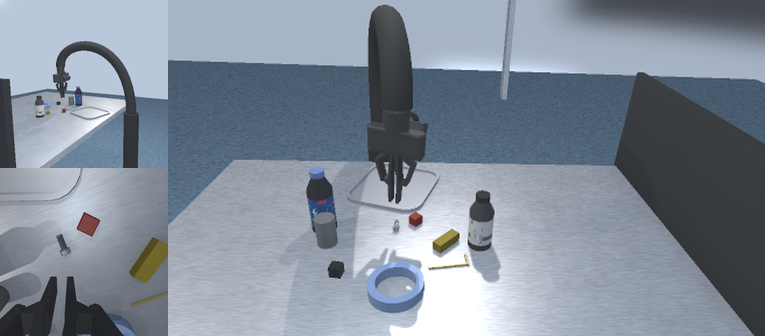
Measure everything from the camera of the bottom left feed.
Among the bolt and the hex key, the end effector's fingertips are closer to the bolt.
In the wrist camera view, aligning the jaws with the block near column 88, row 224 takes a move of 0.031m right and 0.052m up.
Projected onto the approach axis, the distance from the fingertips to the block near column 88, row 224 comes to 0.063m.
